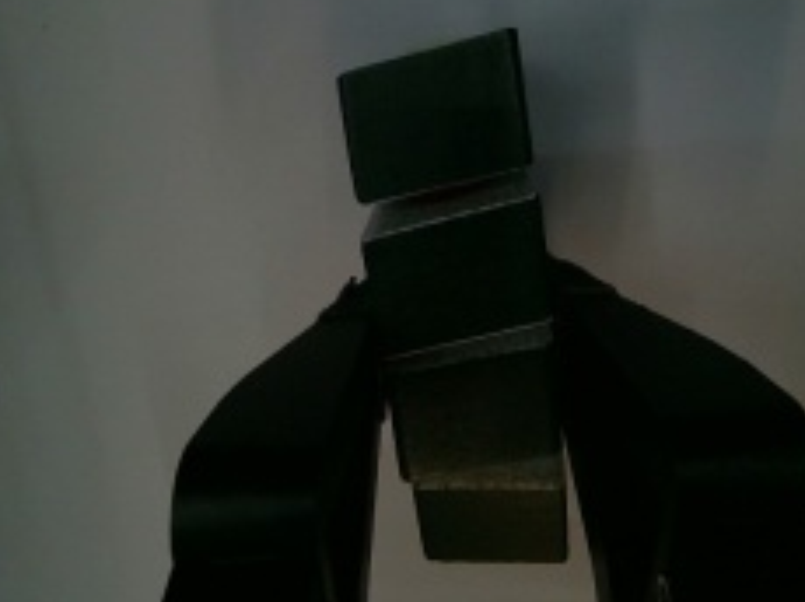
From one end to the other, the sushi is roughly 33 mm.
